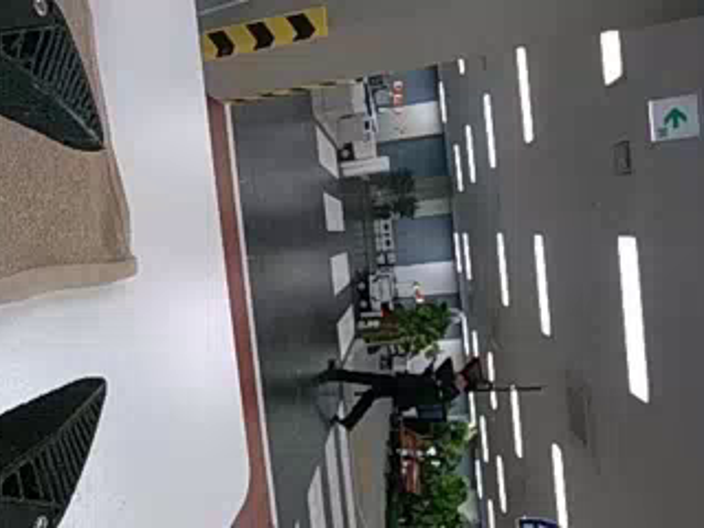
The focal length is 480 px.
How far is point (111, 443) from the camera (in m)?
0.366
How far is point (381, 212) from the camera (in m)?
9.835
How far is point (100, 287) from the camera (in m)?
0.375
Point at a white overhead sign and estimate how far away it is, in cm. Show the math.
Position in the image: (694, 104)
Edges: (672, 98), (676, 140)
Size in pixels = sqrt((676 - 672)^2 + (140 - 98)^2) = 42 px
Real size ≈ 22.5 cm
Distance = focal length * real size / size in pixels = 480 * 22.5 / 42 = 257.1 cm
